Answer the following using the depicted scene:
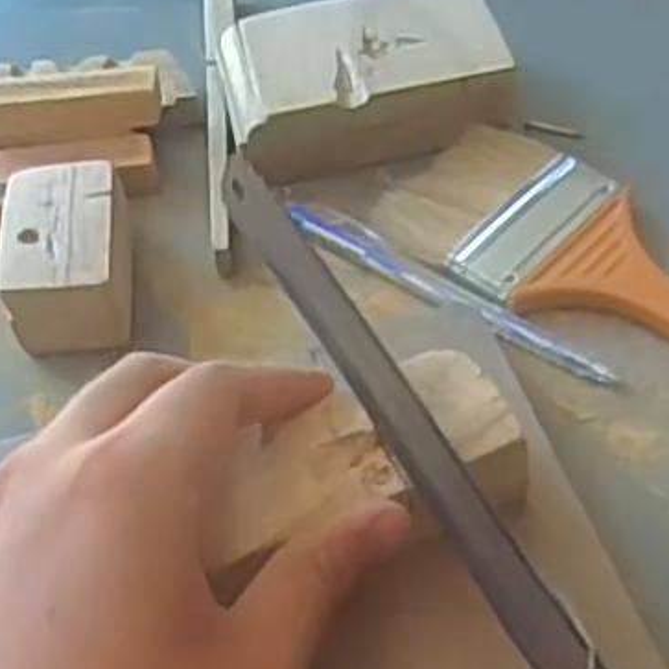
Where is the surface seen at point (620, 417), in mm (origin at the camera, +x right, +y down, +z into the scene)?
(91, 27, 376)

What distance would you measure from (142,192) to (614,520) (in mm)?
214

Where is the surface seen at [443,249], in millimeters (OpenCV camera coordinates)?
(38, -30, 417)

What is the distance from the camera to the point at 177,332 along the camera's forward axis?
413 mm

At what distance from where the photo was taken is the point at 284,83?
0.43m

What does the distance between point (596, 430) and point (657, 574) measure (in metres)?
0.05

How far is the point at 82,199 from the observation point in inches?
15.83

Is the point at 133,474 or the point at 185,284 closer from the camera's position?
the point at 133,474

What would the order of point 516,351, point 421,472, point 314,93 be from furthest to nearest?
1. point 314,93
2. point 516,351
3. point 421,472

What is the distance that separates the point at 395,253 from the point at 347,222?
2.3cm

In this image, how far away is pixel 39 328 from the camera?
39.1 centimetres

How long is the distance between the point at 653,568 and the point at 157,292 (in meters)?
0.20

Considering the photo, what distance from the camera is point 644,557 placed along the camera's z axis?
345mm

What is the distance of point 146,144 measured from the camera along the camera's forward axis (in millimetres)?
452

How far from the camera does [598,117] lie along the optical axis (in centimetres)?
45.6

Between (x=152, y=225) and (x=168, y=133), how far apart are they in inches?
1.64

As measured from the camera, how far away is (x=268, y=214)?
1.106ft

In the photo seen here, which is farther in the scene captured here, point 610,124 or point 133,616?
point 610,124

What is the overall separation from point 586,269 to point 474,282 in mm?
39

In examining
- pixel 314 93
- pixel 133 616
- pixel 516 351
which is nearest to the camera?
pixel 133 616

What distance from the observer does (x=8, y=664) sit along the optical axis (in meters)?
0.23

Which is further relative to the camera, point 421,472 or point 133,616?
point 421,472

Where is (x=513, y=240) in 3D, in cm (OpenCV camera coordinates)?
(6.2, -3.3, 41.1)
